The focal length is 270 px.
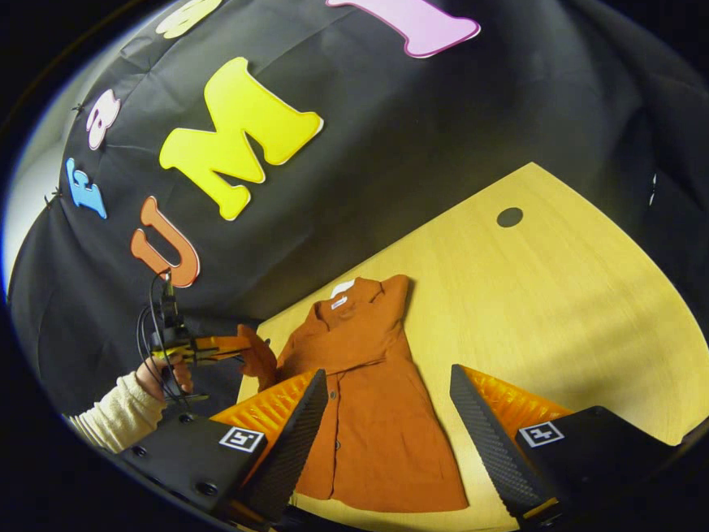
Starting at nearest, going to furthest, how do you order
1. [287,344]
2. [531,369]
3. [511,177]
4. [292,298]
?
[531,369] < [511,177] < [287,344] < [292,298]

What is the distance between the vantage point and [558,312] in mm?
263

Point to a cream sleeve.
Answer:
(114, 419)

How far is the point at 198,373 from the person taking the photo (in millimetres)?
966

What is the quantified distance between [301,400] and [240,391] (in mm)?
933

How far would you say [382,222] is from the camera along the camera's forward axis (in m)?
0.648

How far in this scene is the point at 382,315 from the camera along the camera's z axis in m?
0.510

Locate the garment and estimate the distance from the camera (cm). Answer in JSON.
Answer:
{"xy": [378, 419], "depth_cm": 34.7}

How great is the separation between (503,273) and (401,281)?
21.4cm

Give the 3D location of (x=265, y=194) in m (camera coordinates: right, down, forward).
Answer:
(-0.211, -0.185, 0.562)

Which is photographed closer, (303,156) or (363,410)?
(363,410)

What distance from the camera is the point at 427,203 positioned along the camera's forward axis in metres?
0.608

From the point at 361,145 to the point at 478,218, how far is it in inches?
12.24

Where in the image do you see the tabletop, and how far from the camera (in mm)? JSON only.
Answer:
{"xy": [581, 313], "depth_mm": 232}

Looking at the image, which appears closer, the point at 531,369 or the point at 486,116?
the point at 531,369

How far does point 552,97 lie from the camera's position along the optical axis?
1.067 feet

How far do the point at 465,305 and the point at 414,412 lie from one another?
0.697 feet

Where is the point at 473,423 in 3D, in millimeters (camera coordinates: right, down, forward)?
(52, 83, 90)

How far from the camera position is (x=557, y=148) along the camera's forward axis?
0.426 metres

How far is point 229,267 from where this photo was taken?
2.432ft
